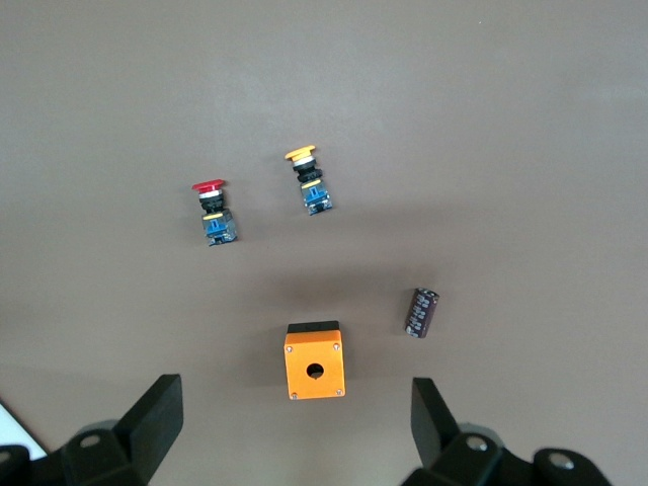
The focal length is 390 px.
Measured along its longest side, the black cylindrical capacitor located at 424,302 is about 0.066 m.
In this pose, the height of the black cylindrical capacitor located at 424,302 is 0.028 m.
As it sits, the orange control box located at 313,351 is 0.061 m tall.
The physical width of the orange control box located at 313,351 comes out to 0.071 m.
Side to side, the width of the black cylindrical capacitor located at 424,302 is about 0.031 m.
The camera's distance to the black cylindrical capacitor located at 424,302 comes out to 0.516 m.
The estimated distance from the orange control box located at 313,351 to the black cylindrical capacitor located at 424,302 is 0.159 m.
